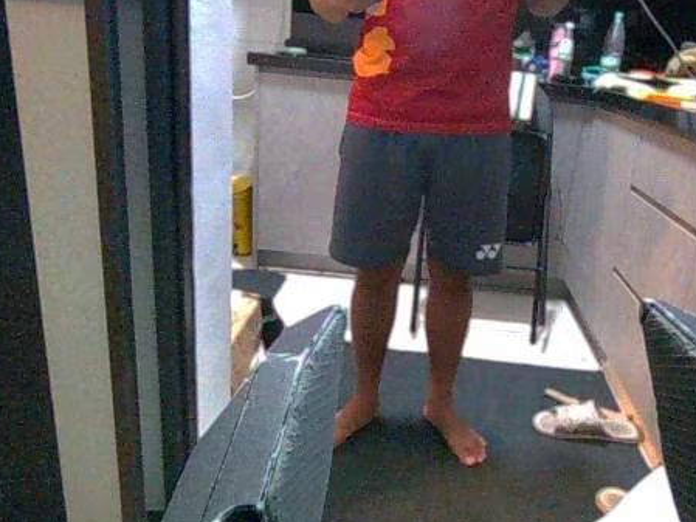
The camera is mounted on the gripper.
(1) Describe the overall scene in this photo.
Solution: A barefoot person in a red top and dark shorts stands on a dark mat in what looks like a kitchen, with the head out of view. Light grey cabinets with a dark countertop run behind and to the right, with bottles and other items on top. Dark gripper fingers reach in from the bottom and right edges.
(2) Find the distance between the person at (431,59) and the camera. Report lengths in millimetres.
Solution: about 1135 millimeters
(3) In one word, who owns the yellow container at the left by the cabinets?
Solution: Unknown
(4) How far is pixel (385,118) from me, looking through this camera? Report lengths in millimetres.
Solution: about 1207 millimeters
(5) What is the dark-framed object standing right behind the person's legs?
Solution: It looks like a black chair with thin metal legs.
